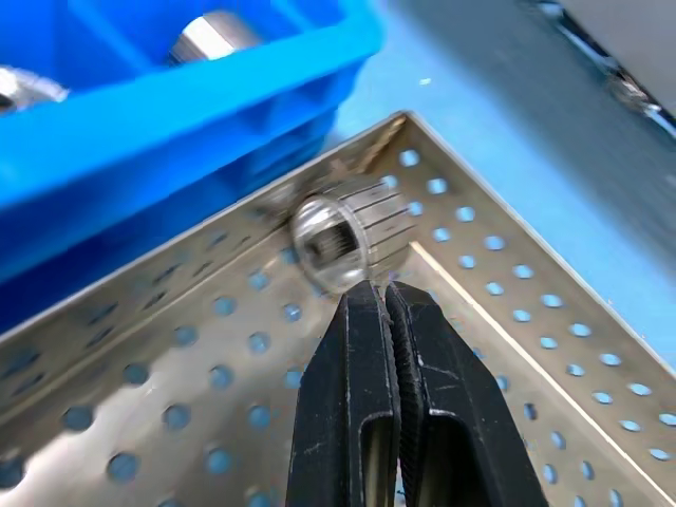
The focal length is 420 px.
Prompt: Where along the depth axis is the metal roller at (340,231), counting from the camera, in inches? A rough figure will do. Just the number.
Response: 5

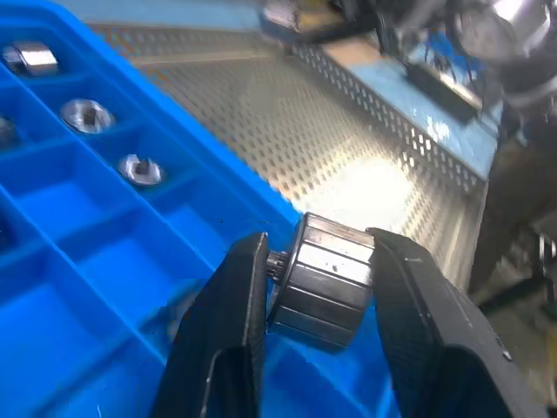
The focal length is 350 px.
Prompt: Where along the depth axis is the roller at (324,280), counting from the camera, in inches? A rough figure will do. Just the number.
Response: 3

